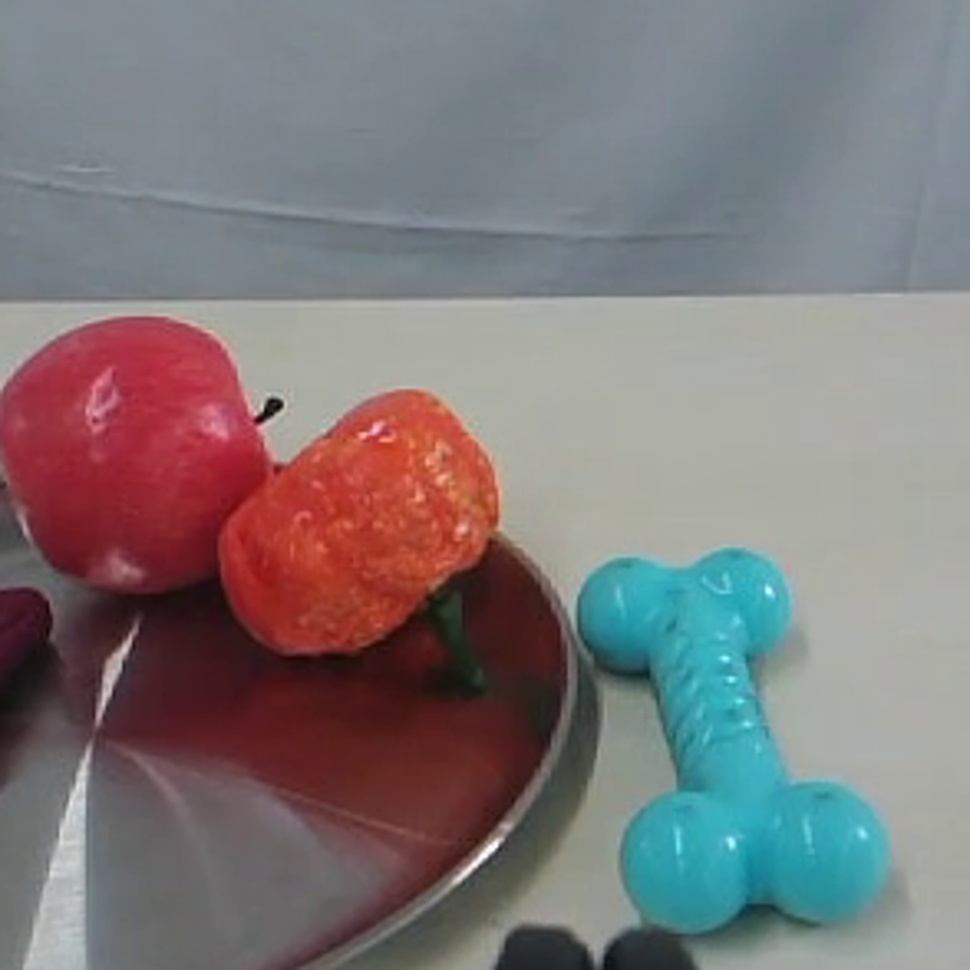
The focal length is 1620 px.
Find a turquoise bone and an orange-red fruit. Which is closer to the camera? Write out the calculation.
Turquoise bone: pixel (724, 737), depth ≈ 38.9 cm
Orange-red fruit: pixel (357, 522), depth ≈ 43.6 cm
Comparison: 38.9 < 43.6
Answer: turquoise bone
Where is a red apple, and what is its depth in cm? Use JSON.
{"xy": [127, 453], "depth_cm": 46.0}
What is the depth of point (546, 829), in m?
0.41
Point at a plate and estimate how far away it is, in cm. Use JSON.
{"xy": [4, 941], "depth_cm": 38.0}
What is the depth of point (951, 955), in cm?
36.3
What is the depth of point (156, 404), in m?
0.47
